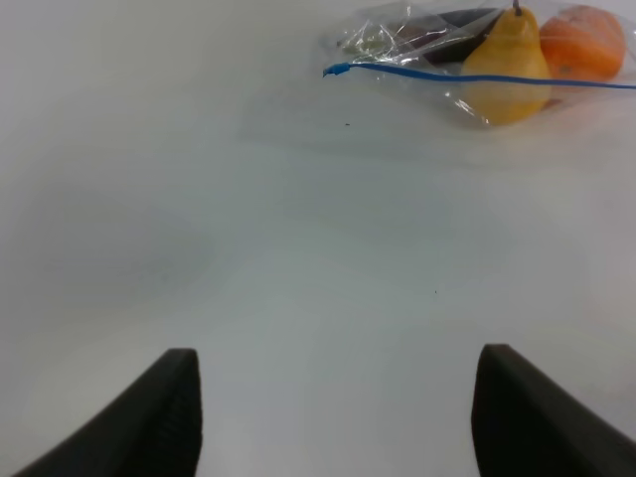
Q1. Compute the norm of the vector from the pear located at (510,60) to the spot at pixel (555,394).
A1. I get 16 inches.

Q2. Camera distance of the bag located at (477,54)?
A2. Roughly 19 inches from the viewpoint.

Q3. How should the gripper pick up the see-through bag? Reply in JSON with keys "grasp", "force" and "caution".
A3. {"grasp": "pinch a gathered fold of loose plastic near the strip", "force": "firm on the plastic, none on the contents", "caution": "lift slowly, the bag may be open and the contents can shift or bruise"}

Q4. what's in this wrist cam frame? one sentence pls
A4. A clear plastic bag with a blue strip, holding a pear, a reddish-orange round fruit and some dark items, lies at the top right of a mostly bare pale surface, with two dark gripper fingers at the bottom.

Q5. What's the spatial distance between the bag located at (477,54) and the zipper strip located at (334,71)?
A5. Best guess: 5 inches.

Q6. Give an estimate of the distance between the spot at pixel (568,51) and the spot at pixel (574,235).
A6. Around 6 inches.

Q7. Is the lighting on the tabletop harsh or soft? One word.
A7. Soft

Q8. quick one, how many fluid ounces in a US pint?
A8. 16 US fl oz

